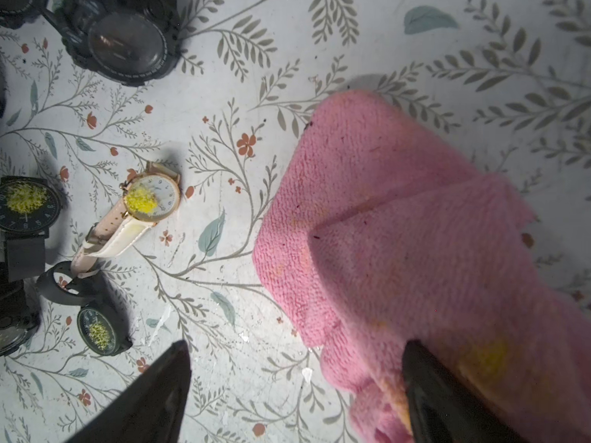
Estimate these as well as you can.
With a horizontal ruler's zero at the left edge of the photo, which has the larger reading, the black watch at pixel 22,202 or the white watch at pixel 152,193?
The white watch.
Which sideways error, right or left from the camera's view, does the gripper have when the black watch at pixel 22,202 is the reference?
Right.
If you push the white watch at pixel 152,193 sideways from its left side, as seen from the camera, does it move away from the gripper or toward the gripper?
Toward the gripper.
